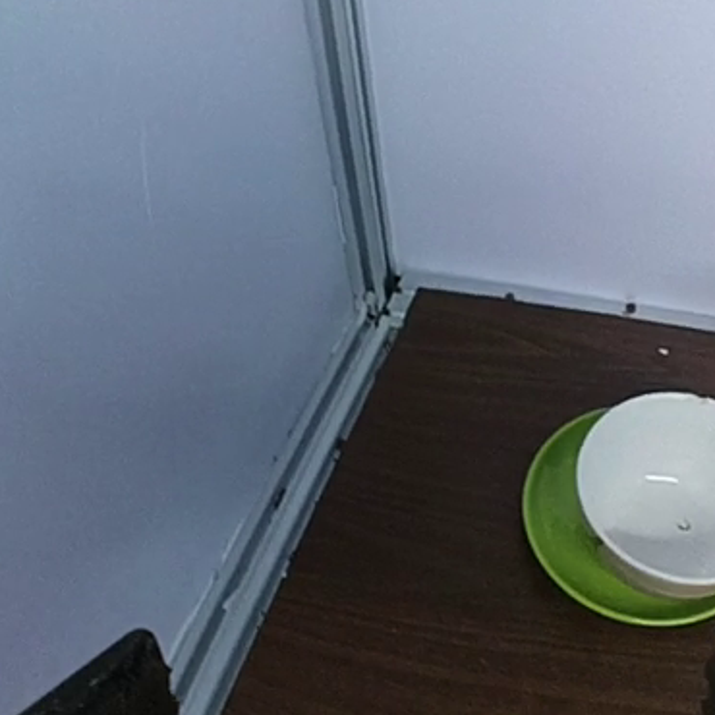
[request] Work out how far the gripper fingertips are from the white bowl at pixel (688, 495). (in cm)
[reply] Around 30.0 cm.
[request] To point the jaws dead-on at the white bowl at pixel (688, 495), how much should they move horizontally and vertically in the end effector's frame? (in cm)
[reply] 14.6 cm right / 14.0 cm down.
